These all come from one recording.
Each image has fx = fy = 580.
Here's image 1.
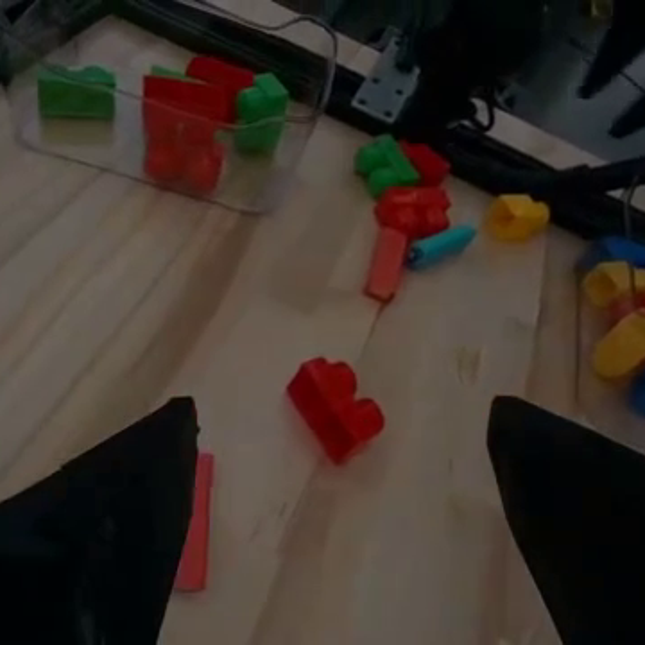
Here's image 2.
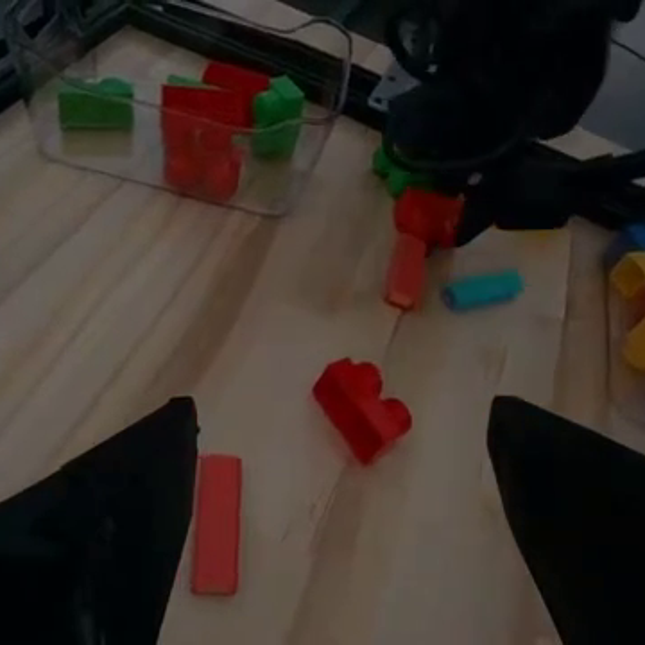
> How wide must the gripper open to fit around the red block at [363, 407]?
4 cm.
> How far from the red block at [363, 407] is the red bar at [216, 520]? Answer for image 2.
11 cm.
